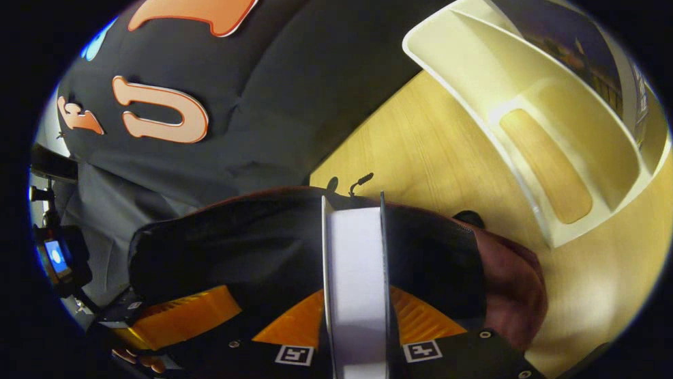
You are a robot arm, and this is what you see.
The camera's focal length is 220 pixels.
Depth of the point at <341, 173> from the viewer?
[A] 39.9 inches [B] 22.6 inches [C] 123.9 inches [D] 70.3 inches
B

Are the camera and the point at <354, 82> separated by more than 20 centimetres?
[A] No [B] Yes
B

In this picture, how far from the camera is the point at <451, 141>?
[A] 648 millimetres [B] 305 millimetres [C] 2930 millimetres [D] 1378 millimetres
B

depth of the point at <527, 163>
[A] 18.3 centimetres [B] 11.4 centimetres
A

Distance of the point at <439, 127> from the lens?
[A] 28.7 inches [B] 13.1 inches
B

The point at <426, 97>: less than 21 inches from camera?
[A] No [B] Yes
B

